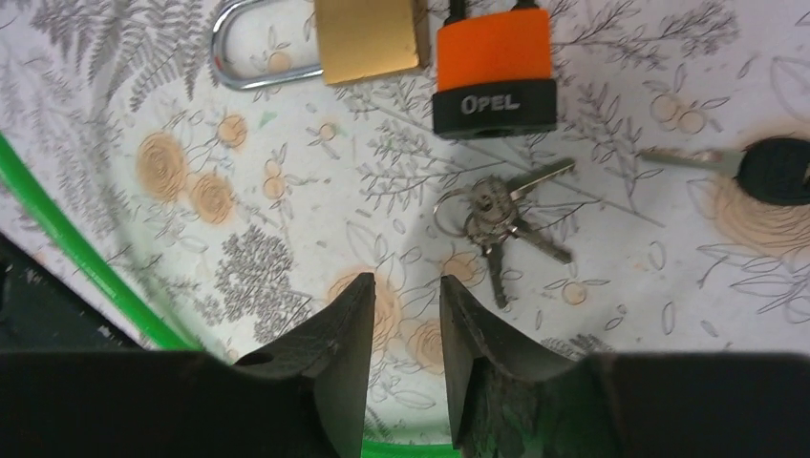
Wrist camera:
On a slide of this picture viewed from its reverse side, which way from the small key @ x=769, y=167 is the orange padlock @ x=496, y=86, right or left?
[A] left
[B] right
B
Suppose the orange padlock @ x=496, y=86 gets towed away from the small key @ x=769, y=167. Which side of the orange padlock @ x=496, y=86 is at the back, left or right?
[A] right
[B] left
A
